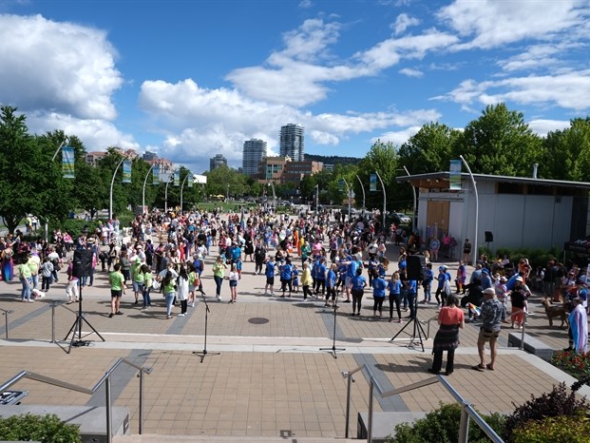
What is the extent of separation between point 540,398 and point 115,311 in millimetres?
11925

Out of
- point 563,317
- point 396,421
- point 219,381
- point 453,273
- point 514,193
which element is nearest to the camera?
point 396,421

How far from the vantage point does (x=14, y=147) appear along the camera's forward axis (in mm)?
25295

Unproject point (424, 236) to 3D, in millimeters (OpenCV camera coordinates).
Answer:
(9750, 1116, 35276)

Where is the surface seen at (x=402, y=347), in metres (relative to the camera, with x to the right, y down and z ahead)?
(2.61, 3.06, 11.33)

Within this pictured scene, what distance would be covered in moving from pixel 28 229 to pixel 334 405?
108ft

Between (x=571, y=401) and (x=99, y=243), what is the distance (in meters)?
26.1

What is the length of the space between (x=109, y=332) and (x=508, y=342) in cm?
1037

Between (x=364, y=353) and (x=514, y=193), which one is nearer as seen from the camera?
(x=364, y=353)

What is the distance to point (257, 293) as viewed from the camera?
58.9ft

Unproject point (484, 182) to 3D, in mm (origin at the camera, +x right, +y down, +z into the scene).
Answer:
(11790, -2458, 29257)

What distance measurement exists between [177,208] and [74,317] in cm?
4983

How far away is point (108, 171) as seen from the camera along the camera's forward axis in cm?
5288

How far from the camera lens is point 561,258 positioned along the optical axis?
25.0m

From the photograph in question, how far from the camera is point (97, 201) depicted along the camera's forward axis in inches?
1795

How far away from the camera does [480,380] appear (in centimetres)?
933

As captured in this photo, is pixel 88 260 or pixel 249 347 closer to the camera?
pixel 249 347

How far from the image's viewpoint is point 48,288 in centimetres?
1704

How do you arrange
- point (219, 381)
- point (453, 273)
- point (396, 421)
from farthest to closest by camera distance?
point (453, 273)
point (219, 381)
point (396, 421)

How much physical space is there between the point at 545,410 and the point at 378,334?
23.6ft

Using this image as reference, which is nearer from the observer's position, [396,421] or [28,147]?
[396,421]

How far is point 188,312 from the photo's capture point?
47.7 feet

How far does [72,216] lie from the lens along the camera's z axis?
42.4 meters
